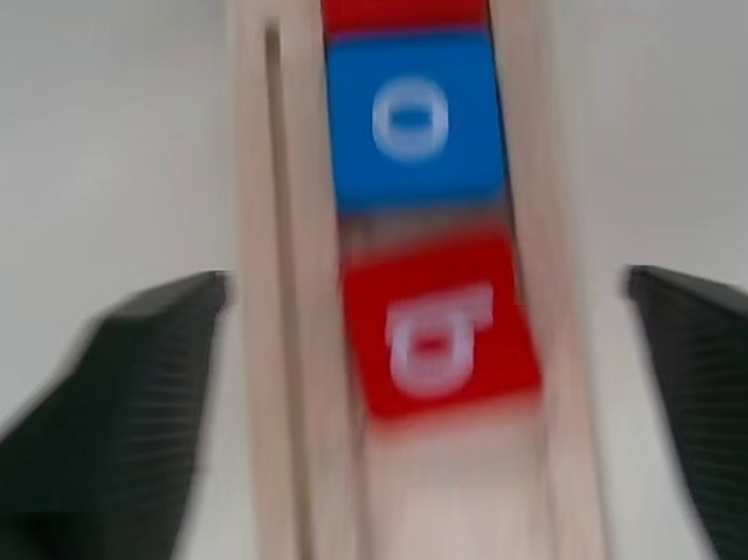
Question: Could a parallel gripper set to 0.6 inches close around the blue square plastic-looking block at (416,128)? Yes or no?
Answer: no

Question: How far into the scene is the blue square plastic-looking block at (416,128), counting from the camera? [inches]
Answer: 4.5 inches

